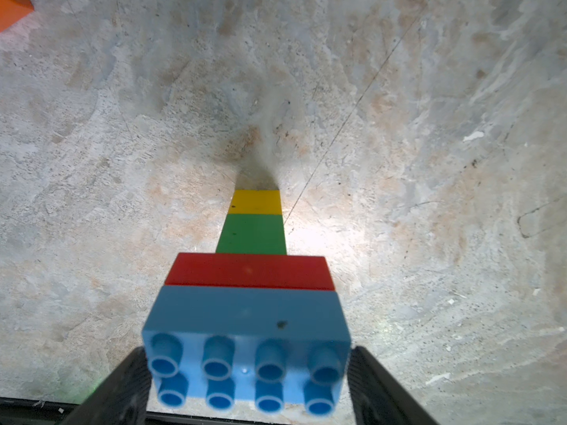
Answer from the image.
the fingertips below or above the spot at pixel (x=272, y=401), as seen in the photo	above
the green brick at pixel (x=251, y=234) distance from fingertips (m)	0.05
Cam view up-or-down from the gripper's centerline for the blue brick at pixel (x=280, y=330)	up
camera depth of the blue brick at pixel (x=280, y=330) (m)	0.08
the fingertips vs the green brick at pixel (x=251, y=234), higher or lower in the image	lower
